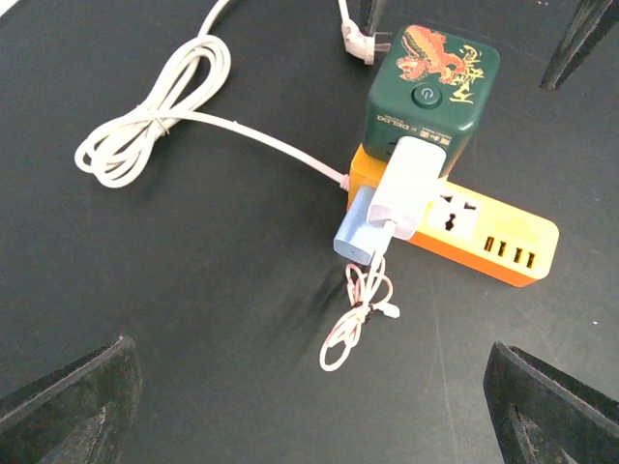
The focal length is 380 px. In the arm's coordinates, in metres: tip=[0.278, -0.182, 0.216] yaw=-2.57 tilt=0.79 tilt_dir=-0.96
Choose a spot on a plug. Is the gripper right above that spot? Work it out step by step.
Plug: pixel (409, 184)
Going straight down, the gripper lands at: (324, 368)
Offset right in the image: about 0.046 m
Offset up in the image: about 0.090 m
Image right, in the arm's axes = (cos(yaw), sin(yaw)) = (cos(-2.57), sin(-2.57)) = (-0.841, -0.541)
Image up, in the arm's axes = (-sin(yaw), cos(yaw)) = (0.541, -0.841)
Move = offset right * image right + offset up * image up = 0.046 * (-0.841, -0.541) + 0.090 * (0.541, -0.841) = (0.010, -0.101) m
New position = tip + move = (0.278, -0.182) + (0.010, -0.101) = (0.288, -0.283) m
Length of the move = sqrt(0.010^2 + (-0.101)^2) = 0.101 m
Lined up (within 0.02 m)? 0.101 >= 0.02, so no
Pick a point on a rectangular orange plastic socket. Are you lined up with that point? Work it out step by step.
Rectangular orange plastic socket: pixel (497, 239)
Going straight down, the gripper lands at: (324, 368)
Offset right in the image: about 0.132 m
Offset up in the image: about 0.094 m
Image right, in the arm's axes = (cos(yaw), sin(yaw)) = (cos(-2.57), sin(-2.57)) = (-0.841, -0.541)
Image up, in the arm's axes = (-sin(yaw), cos(yaw)) = (0.541, -0.841)
Move = offset right * image right + offset up * image up = 0.132 * (-0.841, -0.541) + 0.094 * (0.541, -0.841) = (-0.060, -0.150) m
New position = tip + move = (0.278, -0.182) + (-0.060, -0.150) = (0.218, -0.332) m
Length of the move = sqrt((-0.060)^2 + (-0.150)^2) = 0.162 m
Lined up (within 0.02 m)? 0.162 >= 0.02, so no
